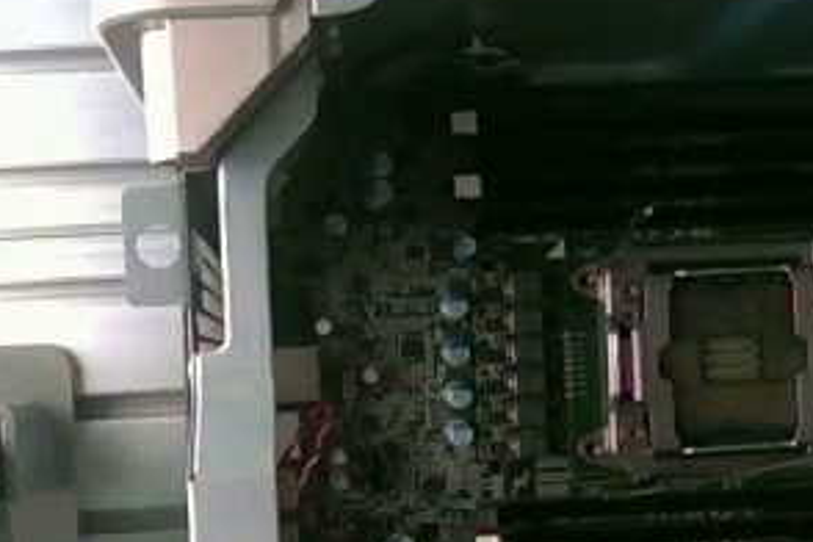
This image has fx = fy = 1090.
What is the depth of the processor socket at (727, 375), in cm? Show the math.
True span ≈ 7.4 cm
Opposite edges: (723, 247), (730, 471)
Apparent span = √((730 - 723)² + (471 - 247)²) = 224 px
Depth = focal length · true span / apparent span = 1090 · 7.4 / 224 = 36.0 cm
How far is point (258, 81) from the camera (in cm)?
20.9
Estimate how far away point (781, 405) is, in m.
0.360
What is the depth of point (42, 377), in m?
0.372
